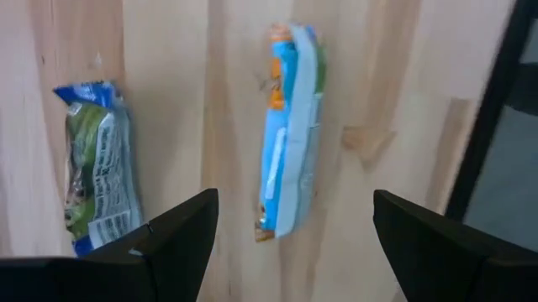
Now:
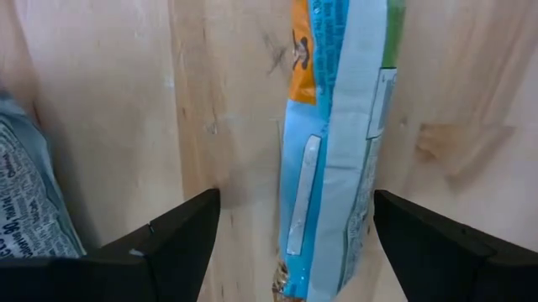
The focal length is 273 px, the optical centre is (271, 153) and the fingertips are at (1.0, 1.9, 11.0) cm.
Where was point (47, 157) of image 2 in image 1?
[127, 134]
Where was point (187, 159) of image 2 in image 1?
[206, 140]
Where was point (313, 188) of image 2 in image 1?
[280, 157]
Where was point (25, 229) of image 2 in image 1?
[110, 175]
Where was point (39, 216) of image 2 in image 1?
[117, 170]
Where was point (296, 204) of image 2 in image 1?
[271, 166]
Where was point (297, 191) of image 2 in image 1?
[271, 156]
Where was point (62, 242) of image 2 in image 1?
[123, 189]
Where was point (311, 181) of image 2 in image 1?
[279, 153]
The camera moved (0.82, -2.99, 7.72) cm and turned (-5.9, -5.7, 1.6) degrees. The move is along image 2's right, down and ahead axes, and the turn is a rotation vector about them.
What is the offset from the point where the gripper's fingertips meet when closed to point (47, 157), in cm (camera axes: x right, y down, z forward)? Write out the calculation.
In image 1: (127, 134)
Lens distortion: small
With the camera's turn undone = (127, 134) rotated by (5.9, 5.7, -1.6) degrees = (158, 111)
Parallax in x = 158 - 47 = 111 px
Pixels from centre = 158 - 271 = -113 px
Depth = (focal length * move right - pixels from centre * move ahead) / parallax = (273 * 0.82 - (-113) * 7.72) / 111 = (223.86 - (-872.36)) / 111 = 1096.22 / 111 = 9.9 cm
Right of the camera = (x - centre x) * depth / focal length = (47 - 271) * 9.9 / 273 = -8.1 cm
Down from the camera = (y - centre y) * depth / focal length = (157 - 153) * 9.9 / 273 = 0.1 cm
From the fingertips = (right, down, depth) - fingertips = (-8.1, 0.1, 9.9) - (1.0, 1.9, 11.0) = (-9.1, -1.8, -1.1) cm
Is that point where the fingertips would close? no
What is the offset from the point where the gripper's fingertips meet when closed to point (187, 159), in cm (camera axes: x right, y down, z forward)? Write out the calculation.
In image 1: (206, 140)
Lens distortion: small
With the camera's turn undone = (206, 140) rotated by (5.9, 5.7, -1.6) degrees = (233, 114)
Parallax in x = 233 - 187 = 46 px
Pixels from centre = 233 - 271 = -38 px
Depth = (focal length * move right - pixels from centre * move ahead) / parallax = (273 * 0.82 - (-38) * 7.72) / 46 = (223.86 - (-293.36)) / 46 = 517.22 / 46 = 11.2 cm
Right of the camera = (x - centre x) * depth / focal length = (187 - 271) * 11.2 / 273 = -3.4 cm
Down from the camera = (y - centre y) * depth / focal length = (159 - 153) * 11.2 / 273 = 0.2 cm
From the fingertips = (right, down, depth) - fingertips = (-3.4, 0.2, 11.2) - (1.0, 1.9, 11.0) = (-4.4, -1.7, 0.2) cm
Is that point where the fingertips would close? maybe
